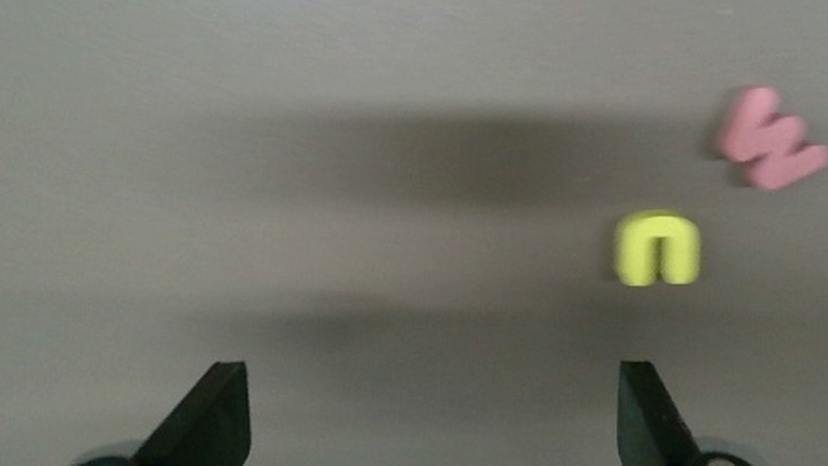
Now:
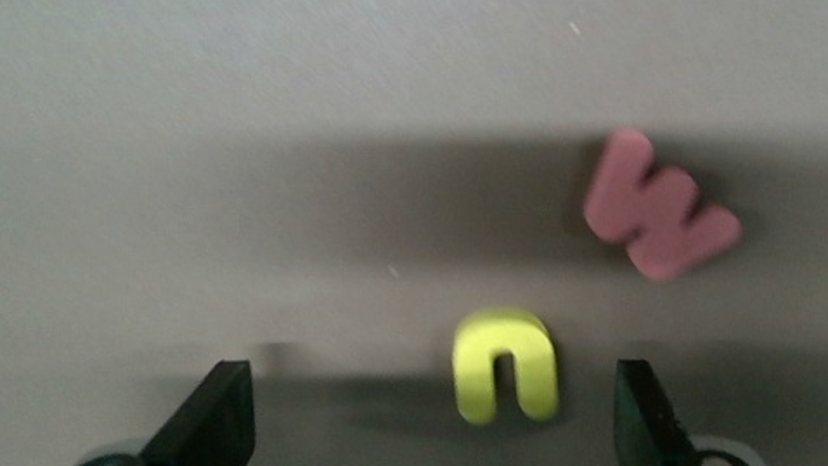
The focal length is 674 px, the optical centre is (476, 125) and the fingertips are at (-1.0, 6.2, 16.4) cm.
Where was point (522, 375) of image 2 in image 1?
[675, 252]
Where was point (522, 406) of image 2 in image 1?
[674, 273]
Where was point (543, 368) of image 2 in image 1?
[691, 247]
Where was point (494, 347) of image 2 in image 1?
[652, 235]
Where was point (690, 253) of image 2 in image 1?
[795, 173]
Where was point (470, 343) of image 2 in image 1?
[632, 233]
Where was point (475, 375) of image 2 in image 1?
[635, 254]
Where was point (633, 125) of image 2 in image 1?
[763, 82]
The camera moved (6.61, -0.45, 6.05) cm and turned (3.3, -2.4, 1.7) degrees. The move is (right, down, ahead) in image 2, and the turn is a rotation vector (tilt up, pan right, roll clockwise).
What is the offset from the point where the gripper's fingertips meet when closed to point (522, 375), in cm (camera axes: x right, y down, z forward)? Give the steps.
Match in image 1: (675, 252)
Lens distortion: small
With the camera's turn undone = (675, 252) rotated by (-3.3, 2.4, -1.7) degrees = (713, 288)
Shift in x = 713 - 522 = 191 px
Pixels from centre = 713 - 476 = 237 px
Depth = (focal length × move right - pixels from centre × move ahead) / shift = (674 × 6.61 - 237 × 6.05) / 191 = (4455.14 - 1433.85) / 191 = 3021.29 / 191 = 15.8 cm
Right of the camera = (x - centre x) × depth / focal length = (522 - 476) × 15.8 / 674 = 1.1 cm
Down from the camera = (y - centre y) × depth / focal length = (375 - 125) × 15.8 / 674 = 5.9 cm
Offset = (right, down, depth) - fingertips = (1.1, 5.9, 15.8) - (-1.0, 6.2, 16.4) = (2.1, -0.3, -0.6) cm
Between the fingers? maybe
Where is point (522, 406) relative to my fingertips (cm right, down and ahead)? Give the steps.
Match in image 1: (674, 273)
Lens distortion: small
With the camera's turn undone = (674, 273) rotated by (-3.3, 2.4, -1.7) degrees = (713, 310)
Shift in x = 713 - 522 = 191 px
Pixels from centre = 713 - 476 = 237 px
Depth = (focal length × move right - pixels from centre × move ahead) / shift = (674 × 6.61 - 237 × 6.05) / 191 = (4455.14 - 1433.85) / 191 = 3021.29 / 191 = 15.8 cm
Right of the camera = (x - centre x) × depth / focal length = (522 - 476) × 15.8 / 674 = 1.1 cm
Down from the camera = (y - centre y) × depth / focal length = (406 - 125) × 15.8 / 674 = 6.6 cm
Offset = (right, down, depth) - fingertips = (1.1, 6.6, 15.8) - (-1.0, 6.2, 16.4) = (2.1, 0.4, -0.6) cm
Between the fingers? maybe
